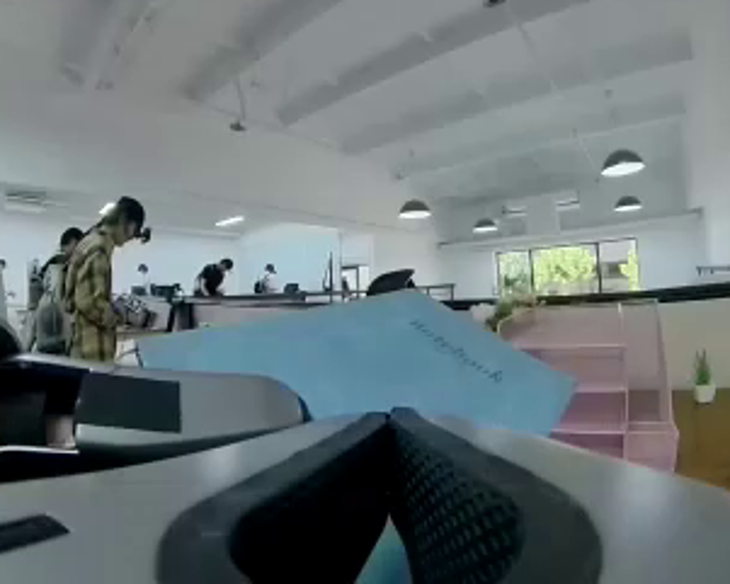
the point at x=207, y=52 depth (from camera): 3236 mm
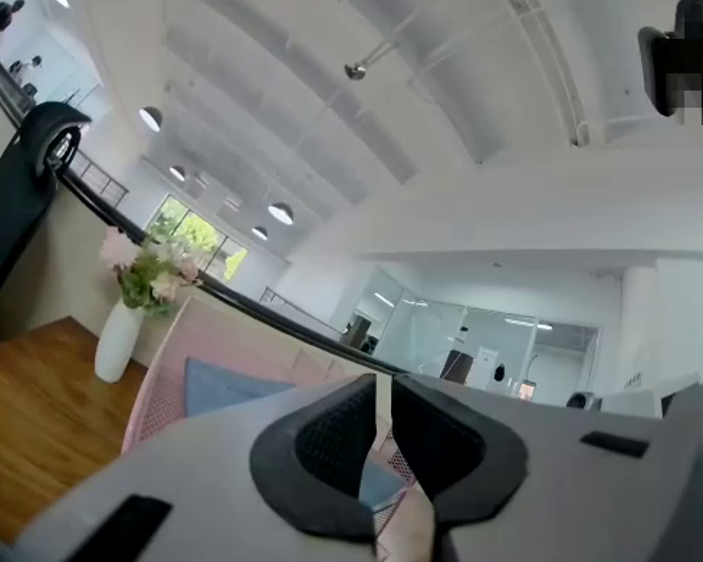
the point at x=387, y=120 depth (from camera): 2425 mm
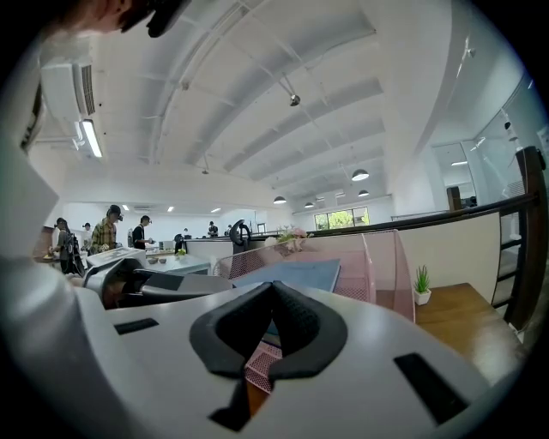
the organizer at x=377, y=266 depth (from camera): 448 mm
